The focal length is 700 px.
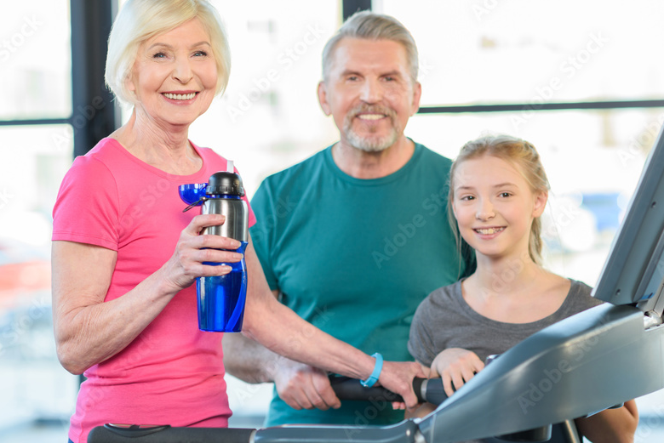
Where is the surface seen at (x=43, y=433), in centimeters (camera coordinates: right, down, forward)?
(-216, 159, 517)

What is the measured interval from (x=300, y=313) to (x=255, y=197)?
32 centimetres

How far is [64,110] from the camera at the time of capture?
8.51ft

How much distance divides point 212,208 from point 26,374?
422 cm

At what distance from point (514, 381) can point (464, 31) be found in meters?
1.88

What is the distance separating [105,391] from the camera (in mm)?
1186

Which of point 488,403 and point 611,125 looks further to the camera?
point 611,125

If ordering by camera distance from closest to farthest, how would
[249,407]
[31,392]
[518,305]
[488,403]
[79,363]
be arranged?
[488,403] < [79,363] < [518,305] < [249,407] < [31,392]

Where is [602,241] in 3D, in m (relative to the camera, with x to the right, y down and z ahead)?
(0.94, 0.07, 2.45)

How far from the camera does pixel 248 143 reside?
2.59 m

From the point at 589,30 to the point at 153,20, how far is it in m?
1.77

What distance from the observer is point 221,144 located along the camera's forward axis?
257 centimetres

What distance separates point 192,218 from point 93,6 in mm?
1774

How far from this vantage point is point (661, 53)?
95.2 inches

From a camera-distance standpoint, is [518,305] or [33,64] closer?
[518,305]

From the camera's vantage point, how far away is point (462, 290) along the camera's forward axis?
1552 mm

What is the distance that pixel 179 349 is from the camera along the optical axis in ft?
4.00

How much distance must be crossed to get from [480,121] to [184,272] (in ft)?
5.33

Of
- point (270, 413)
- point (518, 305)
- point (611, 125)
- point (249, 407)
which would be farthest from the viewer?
point (249, 407)

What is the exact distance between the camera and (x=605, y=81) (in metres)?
2.43

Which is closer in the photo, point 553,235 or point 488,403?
point 488,403

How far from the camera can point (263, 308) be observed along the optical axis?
1.46 m

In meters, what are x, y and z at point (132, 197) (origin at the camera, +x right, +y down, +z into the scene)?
(-0.34, -0.04, 1.19)
